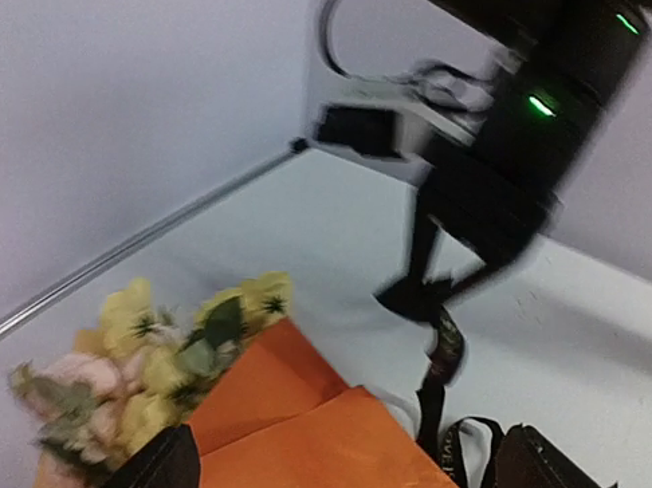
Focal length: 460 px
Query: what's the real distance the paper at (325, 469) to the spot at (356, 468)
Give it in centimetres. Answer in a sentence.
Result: Taking depth into account, the paper at (325, 469) and the spot at (356, 468) are 2.3 cm apart.
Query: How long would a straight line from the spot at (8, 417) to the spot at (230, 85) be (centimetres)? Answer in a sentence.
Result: Between the spot at (8, 417) and the spot at (230, 85), the distance is 47.1 cm.
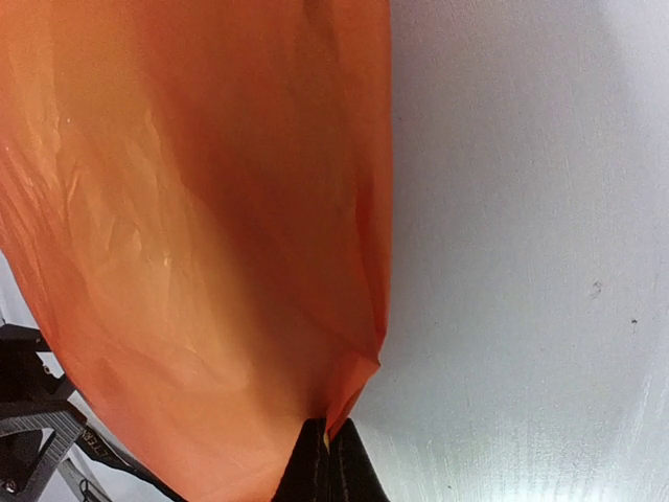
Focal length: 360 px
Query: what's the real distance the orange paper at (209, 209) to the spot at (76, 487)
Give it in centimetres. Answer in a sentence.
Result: Taking depth into account, the orange paper at (209, 209) and the spot at (76, 487) are 80.4 cm apart.
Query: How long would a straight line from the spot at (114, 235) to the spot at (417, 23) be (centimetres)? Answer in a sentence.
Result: Between the spot at (114, 235) and the spot at (417, 23), the distance is 11.4 cm.
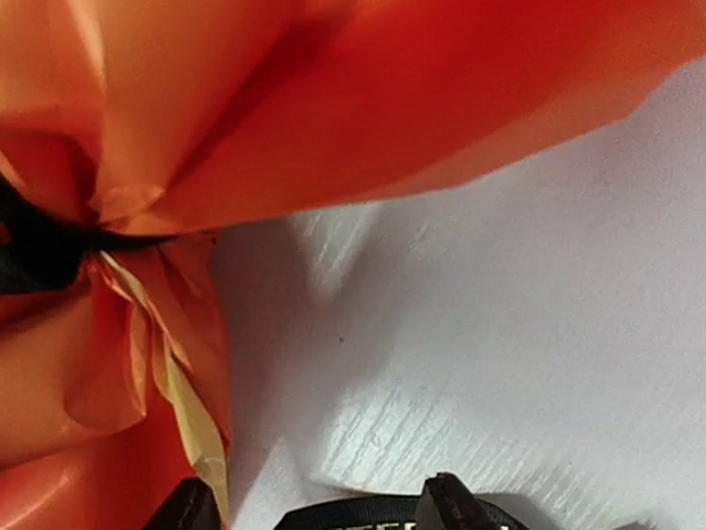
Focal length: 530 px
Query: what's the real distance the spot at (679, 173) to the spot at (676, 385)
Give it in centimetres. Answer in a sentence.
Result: Taking depth into account, the spot at (679, 173) and the spot at (676, 385) are 5.5 cm apart.
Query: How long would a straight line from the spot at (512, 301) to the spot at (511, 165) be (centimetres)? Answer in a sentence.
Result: Between the spot at (512, 301) and the spot at (511, 165), the distance is 3.4 cm.
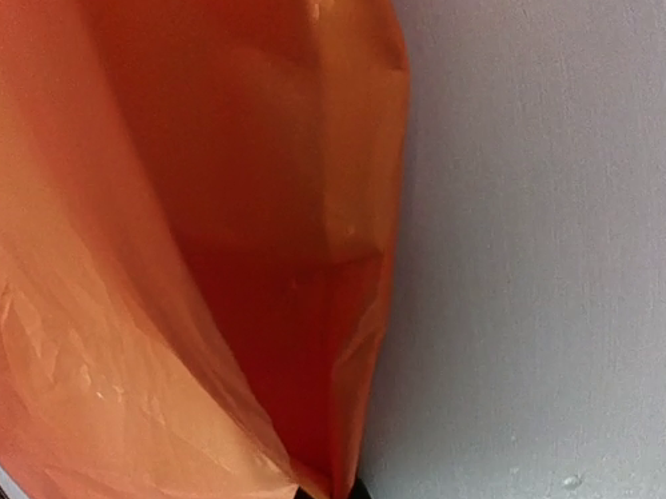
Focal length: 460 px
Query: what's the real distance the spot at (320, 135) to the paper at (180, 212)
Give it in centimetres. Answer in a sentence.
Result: Taking depth into account, the spot at (320, 135) and the paper at (180, 212) are 3.7 cm apart.
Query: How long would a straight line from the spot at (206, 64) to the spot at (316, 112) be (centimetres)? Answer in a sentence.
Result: Between the spot at (206, 64) and the spot at (316, 112), the distance is 2.5 cm.
